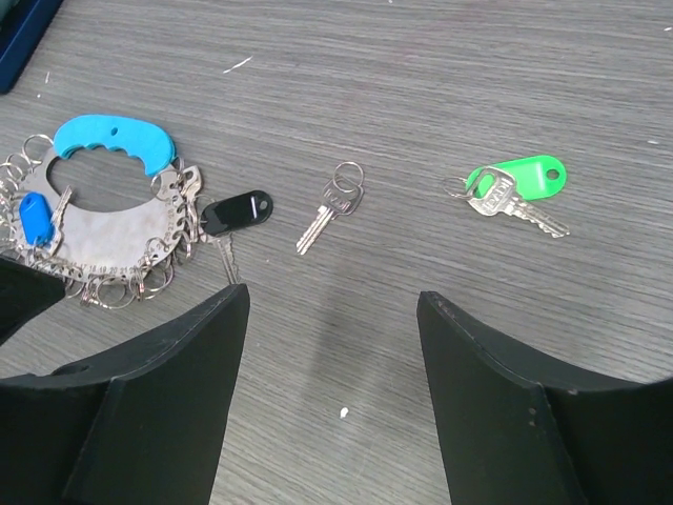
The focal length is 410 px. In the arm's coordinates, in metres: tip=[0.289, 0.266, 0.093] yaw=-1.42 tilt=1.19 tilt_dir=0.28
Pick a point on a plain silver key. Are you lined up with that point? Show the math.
Plain silver key: at (331, 209)
Going straight down, the gripper lands at: (376, 325)
Offset right in the image ≈ -0.024 m
Offset up in the image ≈ 0.067 m
Image right, in the arm's axes = (cos(yaw), sin(yaw)) = (cos(-1.42), sin(-1.42)) = (0.150, -0.989)
Image up, in the arm's axes = (-sin(yaw), cos(yaw)) = (0.989, 0.150)
Move = offset right × image right + offset up × image up = -0.024 × (0.150, -0.989) + 0.067 × (0.989, 0.150) = (0.063, 0.034) m
Target = tip + move = (0.289, 0.266) + (0.063, 0.034) = (0.352, 0.300) m
Length of the move = √(0.063² + 0.034²) = 0.072 m
Lined up (within 0.02 m)? 0.072 ≥ 0.02, so no
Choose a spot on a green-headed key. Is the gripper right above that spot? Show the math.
Green-headed key: at (515, 189)
Going straight down, the gripper lands at: (376, 325)
Offset right in the image ≈ 0.076 m
Offset up in the image ≈ 0.067 m
Image right, in the arm's axes = (cos(yaw), sin(yaw)) = (cos(-1.42), sin(-1.42)) = (0.150, -0.989)
Image up, in the arm's axes = (-sin(yaw), cos(yaw)) = (0.989, 0.150)
Move = offset right × image right + offset up × image up = 0.076 × (0.150, -0.989) + 0.067 × (0.989, 0.150) = (0.078, -0.065) m
Target = tip + move = (0.289, 0.266) + (0.078, -0.065) = (0.367, 0.201) m
Length of the move = √(0.078² + (-0.065)²) = 0.102 m
Lined up (within 0.02 m)? 0.102 ≥ 0.02, so no
